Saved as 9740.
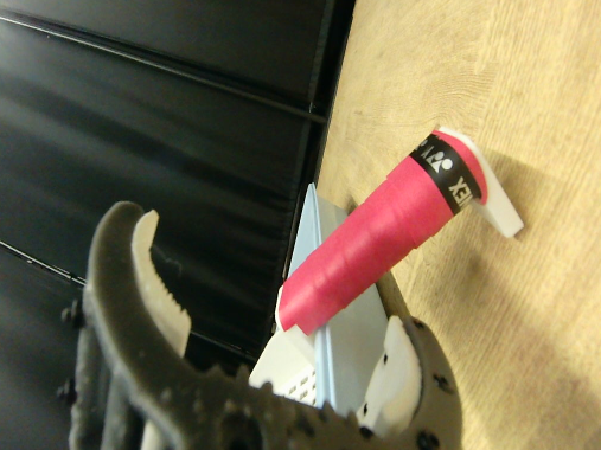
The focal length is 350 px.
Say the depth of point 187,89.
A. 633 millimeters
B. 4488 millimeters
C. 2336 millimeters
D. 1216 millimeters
A. 633 millimeters

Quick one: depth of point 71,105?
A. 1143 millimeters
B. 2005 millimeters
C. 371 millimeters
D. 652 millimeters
D. 652 millimeters

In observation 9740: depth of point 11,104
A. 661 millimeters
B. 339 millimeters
A. 661 millimeters

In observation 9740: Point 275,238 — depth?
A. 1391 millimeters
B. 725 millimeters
B. 725 millimeters

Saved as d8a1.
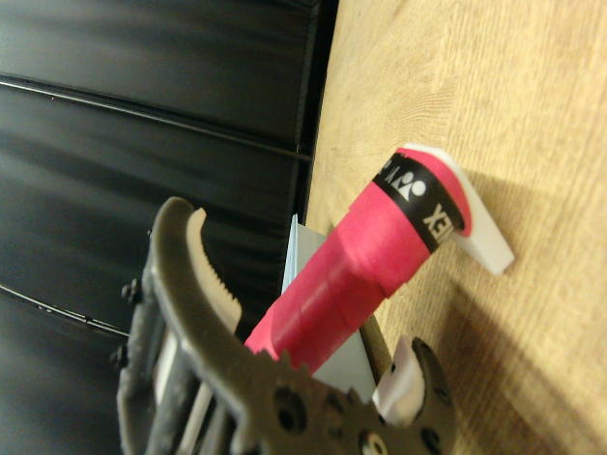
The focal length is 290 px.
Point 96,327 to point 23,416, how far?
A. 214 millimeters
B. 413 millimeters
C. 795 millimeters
A. 214 millimeters

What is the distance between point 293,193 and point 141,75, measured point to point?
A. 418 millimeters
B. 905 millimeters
A. 418 millimeters

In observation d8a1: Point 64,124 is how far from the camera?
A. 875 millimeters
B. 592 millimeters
B. 592 millimeters

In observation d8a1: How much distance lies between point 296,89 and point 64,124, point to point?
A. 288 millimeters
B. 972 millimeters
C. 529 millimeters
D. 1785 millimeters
C. 529 millimeters

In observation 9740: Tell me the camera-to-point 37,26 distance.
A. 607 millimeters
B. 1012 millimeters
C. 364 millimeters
A. 607 millimeters

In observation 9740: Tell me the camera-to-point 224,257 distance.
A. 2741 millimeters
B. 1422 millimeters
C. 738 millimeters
C. 738 millimeters

